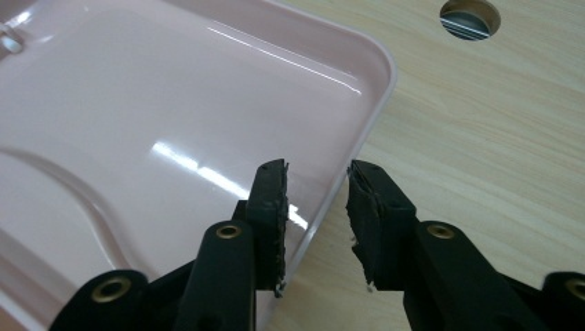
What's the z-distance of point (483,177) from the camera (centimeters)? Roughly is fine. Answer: 21
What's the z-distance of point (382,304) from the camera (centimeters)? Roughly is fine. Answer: 19
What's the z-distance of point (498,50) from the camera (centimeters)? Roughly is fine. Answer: 25
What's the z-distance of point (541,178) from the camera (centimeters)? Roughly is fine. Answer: 21
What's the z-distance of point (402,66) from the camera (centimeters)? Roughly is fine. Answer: 25
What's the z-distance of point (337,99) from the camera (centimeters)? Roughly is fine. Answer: 22
